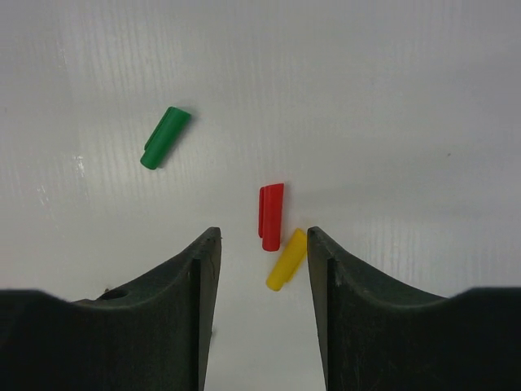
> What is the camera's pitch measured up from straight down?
about 12 deg
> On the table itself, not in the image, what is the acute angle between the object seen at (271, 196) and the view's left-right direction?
about 87 deg
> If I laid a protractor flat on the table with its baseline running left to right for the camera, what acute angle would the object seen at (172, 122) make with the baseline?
about 53 deg
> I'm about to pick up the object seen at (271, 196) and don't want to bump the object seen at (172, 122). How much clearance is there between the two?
about 2.3 inches
